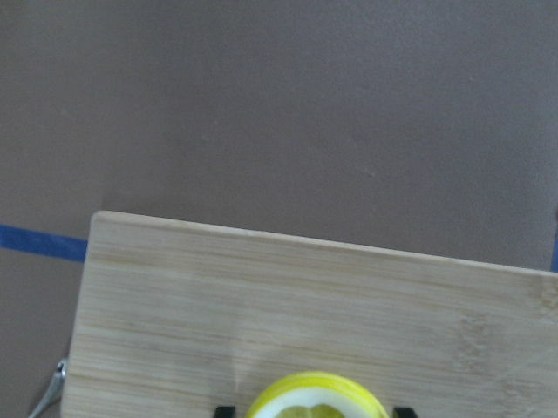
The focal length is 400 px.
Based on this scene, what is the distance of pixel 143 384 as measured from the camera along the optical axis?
0.159 meters

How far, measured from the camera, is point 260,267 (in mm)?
161

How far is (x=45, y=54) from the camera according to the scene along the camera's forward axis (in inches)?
7.36

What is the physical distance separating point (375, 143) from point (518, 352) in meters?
0.102

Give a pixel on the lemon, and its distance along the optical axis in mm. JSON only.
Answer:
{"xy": [316, 396], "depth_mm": 144}

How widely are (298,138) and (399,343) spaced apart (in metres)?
0.096

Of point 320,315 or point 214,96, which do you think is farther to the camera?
point 214,96

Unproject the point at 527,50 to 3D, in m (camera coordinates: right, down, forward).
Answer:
(0.111, -0.071, 0.180)

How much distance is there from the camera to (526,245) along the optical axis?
0.176 metres

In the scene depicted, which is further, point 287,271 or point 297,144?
point 297,144

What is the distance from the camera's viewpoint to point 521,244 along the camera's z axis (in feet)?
0.577

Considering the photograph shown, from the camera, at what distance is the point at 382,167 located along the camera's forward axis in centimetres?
18.0

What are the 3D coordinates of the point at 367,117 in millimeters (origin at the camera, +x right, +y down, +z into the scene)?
(39, -41, 181)

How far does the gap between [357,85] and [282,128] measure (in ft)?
0.127

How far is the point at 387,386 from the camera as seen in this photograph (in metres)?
0.156

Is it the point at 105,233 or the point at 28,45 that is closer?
the point at 105,233

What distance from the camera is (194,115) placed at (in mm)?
183

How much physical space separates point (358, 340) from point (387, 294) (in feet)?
0.069
